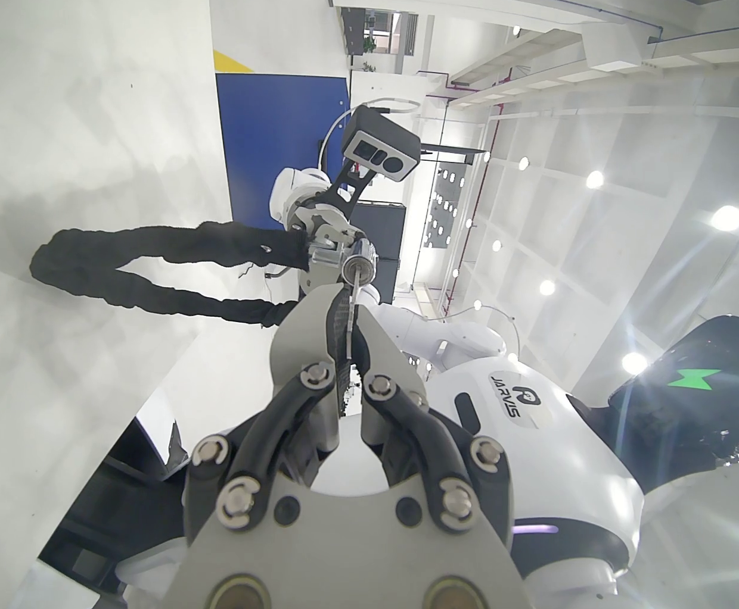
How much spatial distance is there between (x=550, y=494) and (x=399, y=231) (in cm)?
400.7

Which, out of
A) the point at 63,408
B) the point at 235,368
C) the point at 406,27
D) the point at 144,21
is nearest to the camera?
the point at 63,408

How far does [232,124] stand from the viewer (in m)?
0.665

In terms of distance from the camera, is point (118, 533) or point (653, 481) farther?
point (118, 533)

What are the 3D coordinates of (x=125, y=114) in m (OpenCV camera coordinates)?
(-0.255, -0.200, 0.268)

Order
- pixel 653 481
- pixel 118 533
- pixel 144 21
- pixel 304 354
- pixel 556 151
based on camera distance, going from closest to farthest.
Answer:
1. pixel 304 354
2. pixel 144 21
3. pixel 653 481
4. pixel 118 533
5. pixel 556 151

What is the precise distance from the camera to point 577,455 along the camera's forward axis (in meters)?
0.327

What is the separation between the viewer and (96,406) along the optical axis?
25.2cm

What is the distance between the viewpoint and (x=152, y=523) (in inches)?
21.95

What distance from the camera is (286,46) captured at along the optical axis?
281.0 cm

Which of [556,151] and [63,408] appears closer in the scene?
[63,408]

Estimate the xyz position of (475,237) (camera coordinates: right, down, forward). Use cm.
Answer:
(249.0, -157.6, 682.5)

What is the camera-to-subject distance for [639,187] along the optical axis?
3593 millimetres

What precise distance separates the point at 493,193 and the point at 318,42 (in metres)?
4.405

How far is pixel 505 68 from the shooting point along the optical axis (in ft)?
18.937

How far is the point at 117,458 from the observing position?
603mm

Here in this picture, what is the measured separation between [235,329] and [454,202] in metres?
6.134

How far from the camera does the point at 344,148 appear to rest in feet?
0.814

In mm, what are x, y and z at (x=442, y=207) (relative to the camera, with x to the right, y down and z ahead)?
(1719, -2290, 6842)

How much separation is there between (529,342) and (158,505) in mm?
5645

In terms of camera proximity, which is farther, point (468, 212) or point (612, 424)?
point (468, 212)

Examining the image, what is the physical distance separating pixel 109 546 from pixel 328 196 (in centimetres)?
83.1

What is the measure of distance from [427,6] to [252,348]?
17.441ft
